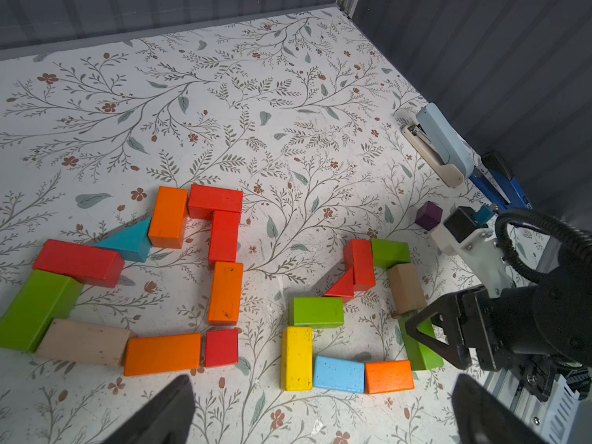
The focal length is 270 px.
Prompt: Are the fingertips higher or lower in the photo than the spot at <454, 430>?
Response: higher

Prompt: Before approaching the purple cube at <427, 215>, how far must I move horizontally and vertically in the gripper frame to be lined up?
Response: right by 17.0 cm; down by 7.8 cm

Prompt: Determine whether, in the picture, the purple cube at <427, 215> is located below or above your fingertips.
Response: above

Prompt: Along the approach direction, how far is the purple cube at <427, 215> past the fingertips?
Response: 33.3 cm

